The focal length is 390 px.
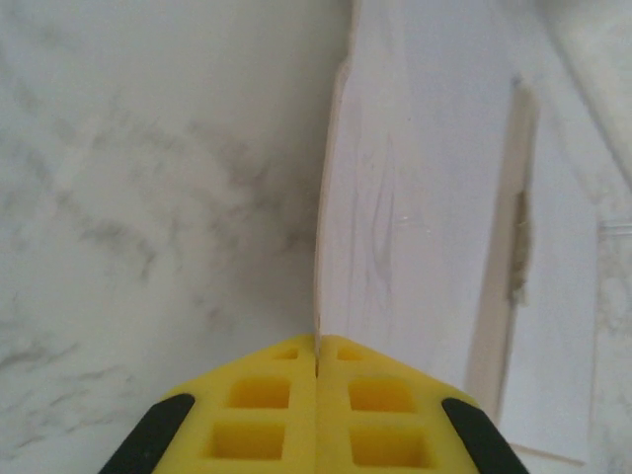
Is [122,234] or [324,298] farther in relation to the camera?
[324,298]

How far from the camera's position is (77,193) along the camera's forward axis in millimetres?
119

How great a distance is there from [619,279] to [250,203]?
607mm

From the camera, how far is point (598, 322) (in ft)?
1.536

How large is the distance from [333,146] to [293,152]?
0.074ft

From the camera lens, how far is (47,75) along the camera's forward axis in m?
0.116

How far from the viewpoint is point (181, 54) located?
144mm

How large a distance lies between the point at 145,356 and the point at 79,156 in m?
0.068

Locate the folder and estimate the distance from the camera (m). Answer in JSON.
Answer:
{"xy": [499, 296], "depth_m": 0.297}

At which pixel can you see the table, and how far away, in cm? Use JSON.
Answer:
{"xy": [148, 197], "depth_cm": 13.2}

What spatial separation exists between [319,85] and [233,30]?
48mm

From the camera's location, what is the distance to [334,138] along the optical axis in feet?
0.616

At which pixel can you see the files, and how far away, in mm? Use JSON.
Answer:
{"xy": [415, 247], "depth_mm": 229}

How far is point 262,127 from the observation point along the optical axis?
0.165 meters

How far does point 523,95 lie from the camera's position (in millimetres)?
360

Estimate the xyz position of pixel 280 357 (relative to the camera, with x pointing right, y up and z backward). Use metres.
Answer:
(-0.007, -0.025, -0.079)

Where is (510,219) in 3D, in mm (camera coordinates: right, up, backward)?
(162, 13, -319)

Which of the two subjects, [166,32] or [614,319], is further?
[614,319]

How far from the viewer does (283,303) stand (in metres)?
0.166

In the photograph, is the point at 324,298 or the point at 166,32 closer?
the point at 166,32
